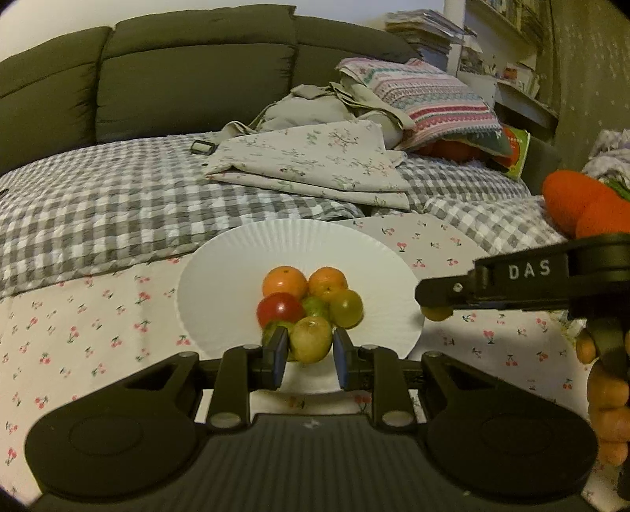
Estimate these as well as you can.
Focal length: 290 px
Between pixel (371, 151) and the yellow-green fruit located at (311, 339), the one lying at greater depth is pixel (371, 151).
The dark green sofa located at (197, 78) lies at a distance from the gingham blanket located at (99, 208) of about 55.7 centimeters.
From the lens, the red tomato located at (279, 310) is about 22.2 centimeters away.
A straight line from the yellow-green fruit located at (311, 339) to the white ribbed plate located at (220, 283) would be 14.3 centimeters long.
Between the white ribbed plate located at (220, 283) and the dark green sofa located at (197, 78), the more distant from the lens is the dark green sofa.
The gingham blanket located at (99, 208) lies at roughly 29.5 centimeters from the camera.
